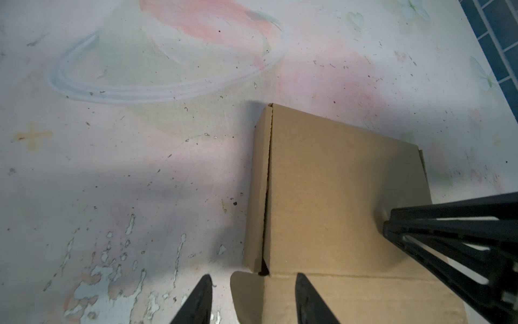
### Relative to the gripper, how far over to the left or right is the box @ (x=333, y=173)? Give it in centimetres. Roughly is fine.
8 cm to the right

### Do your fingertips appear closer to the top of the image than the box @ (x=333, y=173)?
no

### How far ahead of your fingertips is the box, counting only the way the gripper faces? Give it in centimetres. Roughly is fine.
9 cm

